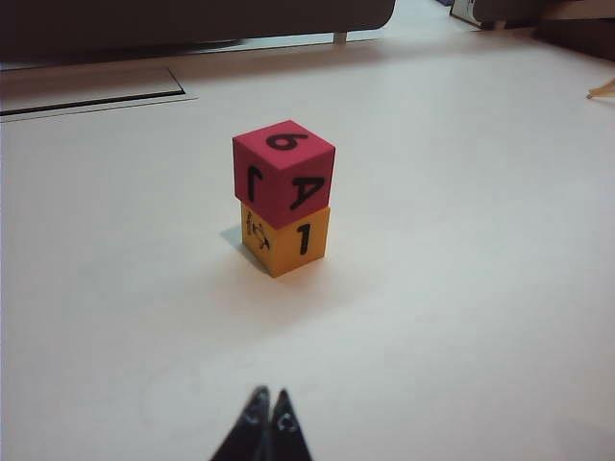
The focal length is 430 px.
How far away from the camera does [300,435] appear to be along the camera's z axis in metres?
0.246

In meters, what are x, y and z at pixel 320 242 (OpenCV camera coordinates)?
(0.004, 0.009, 0.348)

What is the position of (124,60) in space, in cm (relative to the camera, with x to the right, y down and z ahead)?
(-28.3, -25.4, 64.8)

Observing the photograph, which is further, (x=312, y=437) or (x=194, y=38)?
(x=194, y=38)

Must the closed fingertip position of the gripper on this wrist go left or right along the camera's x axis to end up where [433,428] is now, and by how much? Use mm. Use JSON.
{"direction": "right", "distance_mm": 78}

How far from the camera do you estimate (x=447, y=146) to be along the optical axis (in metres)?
0.527

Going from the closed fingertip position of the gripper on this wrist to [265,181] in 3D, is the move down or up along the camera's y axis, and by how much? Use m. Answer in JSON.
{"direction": "up", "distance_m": 0.071}

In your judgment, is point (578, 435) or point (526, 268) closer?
point (578, 435)

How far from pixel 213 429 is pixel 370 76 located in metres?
0.583

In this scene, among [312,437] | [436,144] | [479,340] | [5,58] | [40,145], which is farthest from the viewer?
[5,58]

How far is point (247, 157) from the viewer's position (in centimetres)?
29.3

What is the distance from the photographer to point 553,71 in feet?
2.554

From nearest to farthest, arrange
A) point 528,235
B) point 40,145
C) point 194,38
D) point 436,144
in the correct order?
1. point 528,235
2. point 40,145
3. point 436,144
4. point 194,38

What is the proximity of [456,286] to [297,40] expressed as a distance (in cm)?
60.3

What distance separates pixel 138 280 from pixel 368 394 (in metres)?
0.184

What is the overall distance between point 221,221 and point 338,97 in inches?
12.27

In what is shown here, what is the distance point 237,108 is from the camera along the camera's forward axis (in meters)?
0.561

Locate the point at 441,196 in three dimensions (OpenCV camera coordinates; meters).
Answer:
(0.128, -0.036, 0.444)

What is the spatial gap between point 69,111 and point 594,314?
0.570 metres

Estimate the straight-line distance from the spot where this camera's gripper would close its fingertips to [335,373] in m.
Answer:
0.192

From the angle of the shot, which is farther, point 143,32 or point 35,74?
point 143,32

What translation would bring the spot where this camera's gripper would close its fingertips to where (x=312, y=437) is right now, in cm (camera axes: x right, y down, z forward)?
(0.8, 7.8, 15.1)

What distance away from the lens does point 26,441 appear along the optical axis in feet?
0.758

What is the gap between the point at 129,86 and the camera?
57.8cm

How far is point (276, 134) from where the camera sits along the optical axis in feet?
1.001

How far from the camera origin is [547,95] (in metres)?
0.684

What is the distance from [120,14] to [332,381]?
1.884 ft
